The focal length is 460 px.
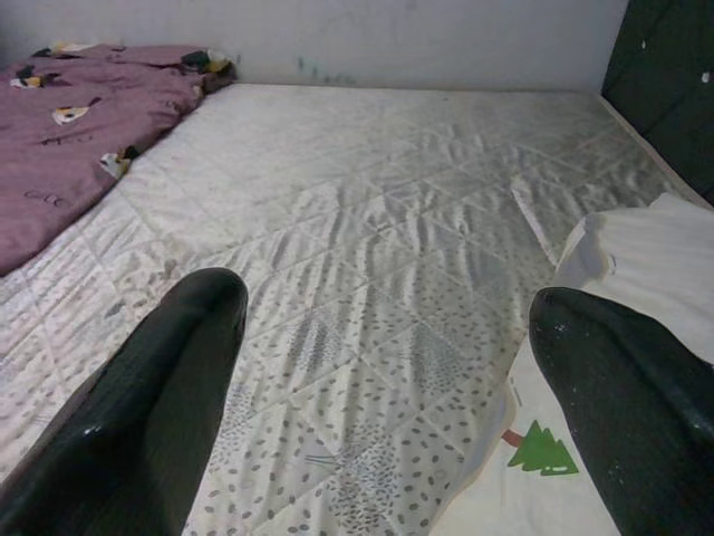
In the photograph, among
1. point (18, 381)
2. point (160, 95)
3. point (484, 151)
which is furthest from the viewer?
point (160, 95)

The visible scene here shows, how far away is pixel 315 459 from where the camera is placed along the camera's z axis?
1.436ft

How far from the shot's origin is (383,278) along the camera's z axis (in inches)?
25.52

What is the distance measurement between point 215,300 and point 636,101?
120.9cm

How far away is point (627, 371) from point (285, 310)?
548mm

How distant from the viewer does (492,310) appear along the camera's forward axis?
0.598 metres

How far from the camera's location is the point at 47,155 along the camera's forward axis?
91.3cm

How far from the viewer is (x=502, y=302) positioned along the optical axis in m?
0.612

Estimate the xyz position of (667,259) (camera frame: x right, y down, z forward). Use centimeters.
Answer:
(29.4, -0.6, 43.0)

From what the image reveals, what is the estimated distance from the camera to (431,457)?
17.30 inches

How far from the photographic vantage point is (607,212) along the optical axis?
58.0 centimetres

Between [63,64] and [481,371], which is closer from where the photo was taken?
[481,371]

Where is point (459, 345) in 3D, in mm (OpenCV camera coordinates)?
(120, 96, 551)

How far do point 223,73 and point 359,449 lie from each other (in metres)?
1.190

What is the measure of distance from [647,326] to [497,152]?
0.953 metres

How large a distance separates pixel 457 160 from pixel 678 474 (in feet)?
3.034

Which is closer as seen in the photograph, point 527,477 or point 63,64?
point 527,477

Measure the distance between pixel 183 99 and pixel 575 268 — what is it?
3.381ft

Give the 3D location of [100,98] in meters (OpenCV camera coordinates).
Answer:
(-0.647, -0.418, 1.126)

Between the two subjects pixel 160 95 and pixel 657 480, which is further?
pixel 160 95

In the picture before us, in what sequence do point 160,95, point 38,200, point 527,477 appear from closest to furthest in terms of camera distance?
point 527,477
point 38,200
point 160,95

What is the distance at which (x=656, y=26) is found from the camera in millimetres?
965

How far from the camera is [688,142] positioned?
0.842 meters
